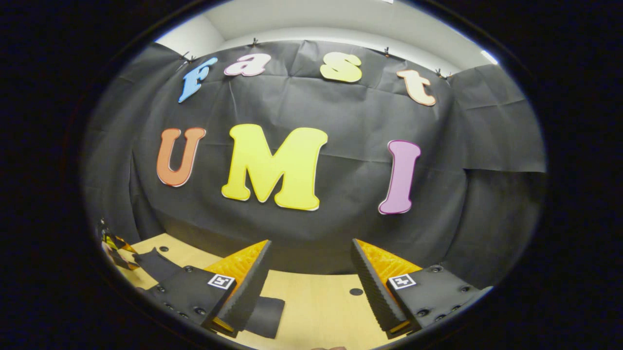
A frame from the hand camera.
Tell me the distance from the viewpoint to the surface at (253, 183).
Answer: 536 mm.
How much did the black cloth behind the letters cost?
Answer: Can't tell from the photo
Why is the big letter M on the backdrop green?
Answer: The big letter M is actually yellow, not green.
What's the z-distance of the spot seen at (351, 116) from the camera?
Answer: 576 mm.
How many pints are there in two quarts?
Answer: Four pints
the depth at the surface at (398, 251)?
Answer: 582 mm.
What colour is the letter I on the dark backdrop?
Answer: Purple
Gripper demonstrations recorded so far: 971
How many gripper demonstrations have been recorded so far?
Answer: 971 demonstrations
